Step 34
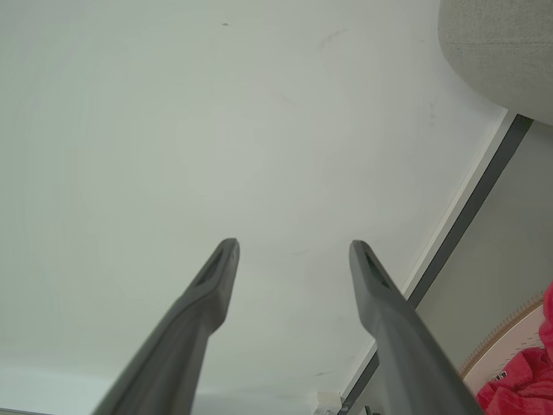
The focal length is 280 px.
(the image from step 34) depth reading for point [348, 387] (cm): 92.2
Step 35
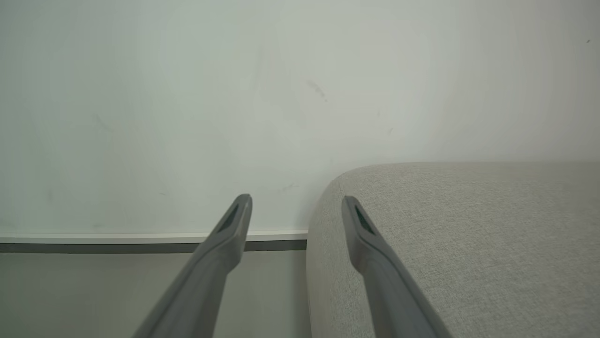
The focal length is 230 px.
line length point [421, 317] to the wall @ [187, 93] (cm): 48.4
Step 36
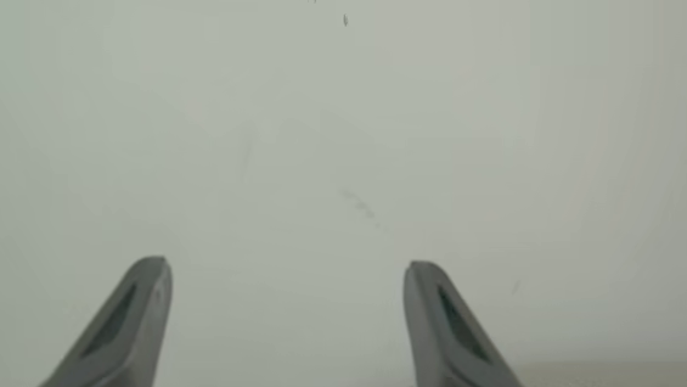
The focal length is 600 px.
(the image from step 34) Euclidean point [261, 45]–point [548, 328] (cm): 59.2
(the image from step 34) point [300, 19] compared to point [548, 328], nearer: point [548, 328]
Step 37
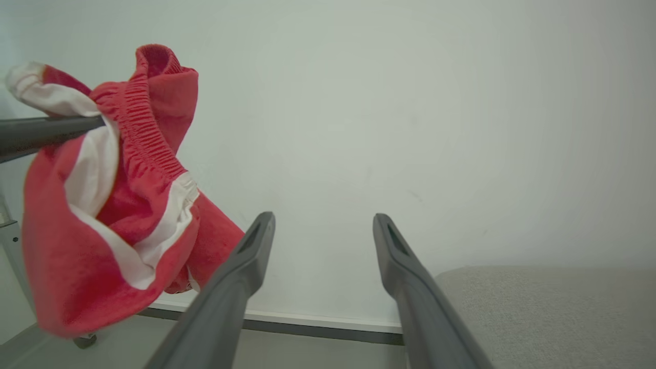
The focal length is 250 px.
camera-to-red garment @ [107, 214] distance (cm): 15.8
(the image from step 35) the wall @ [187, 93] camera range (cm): 42.2
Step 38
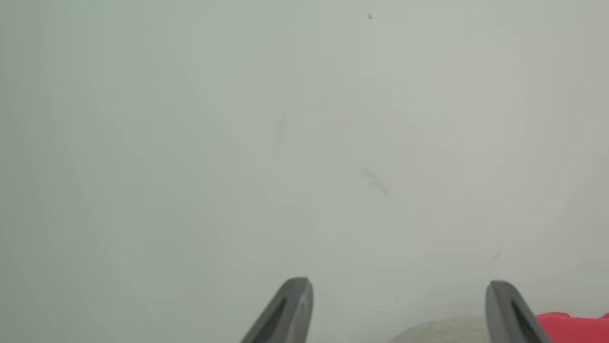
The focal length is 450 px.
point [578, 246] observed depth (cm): 49.7
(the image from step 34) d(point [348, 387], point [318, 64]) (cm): 99.7
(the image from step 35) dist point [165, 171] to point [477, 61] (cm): 67.3
